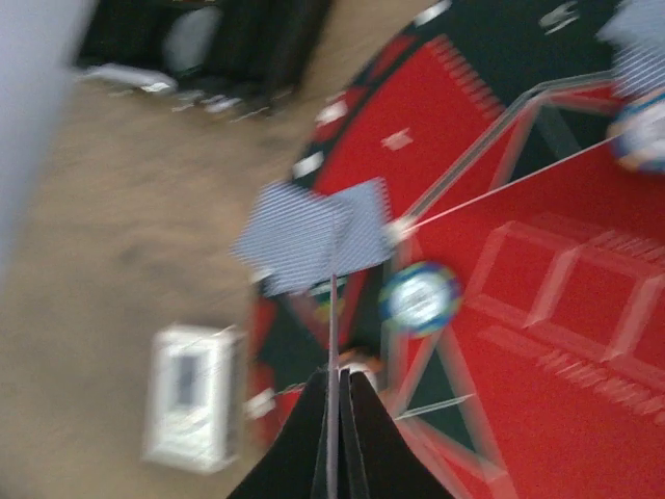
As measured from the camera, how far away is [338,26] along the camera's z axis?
1.030ft

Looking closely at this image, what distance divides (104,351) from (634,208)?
0.414 metres

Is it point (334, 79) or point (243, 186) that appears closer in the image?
point (334, 79)

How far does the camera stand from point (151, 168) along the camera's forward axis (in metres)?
0.388

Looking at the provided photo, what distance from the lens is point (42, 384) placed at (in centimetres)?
40.5

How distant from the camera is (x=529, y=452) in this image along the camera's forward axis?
0.202 metres

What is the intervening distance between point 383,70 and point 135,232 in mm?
266

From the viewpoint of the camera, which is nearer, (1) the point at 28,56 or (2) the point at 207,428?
(2) the point at 207,428

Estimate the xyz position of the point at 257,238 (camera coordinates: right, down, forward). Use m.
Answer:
(-0.055, -0.008, 0.304)

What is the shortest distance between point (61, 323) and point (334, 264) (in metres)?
0.319

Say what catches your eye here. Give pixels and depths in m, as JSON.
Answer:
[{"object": "single card", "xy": [362, 227], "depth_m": 0.262}]

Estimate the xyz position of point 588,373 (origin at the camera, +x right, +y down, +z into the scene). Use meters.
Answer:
(0.127, 0.061, 0.197)

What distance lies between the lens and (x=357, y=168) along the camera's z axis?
27.9 centimetres

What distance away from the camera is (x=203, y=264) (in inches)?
13.11

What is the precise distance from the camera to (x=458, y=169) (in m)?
0.246

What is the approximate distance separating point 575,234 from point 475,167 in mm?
66

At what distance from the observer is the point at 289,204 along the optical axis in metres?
0.298
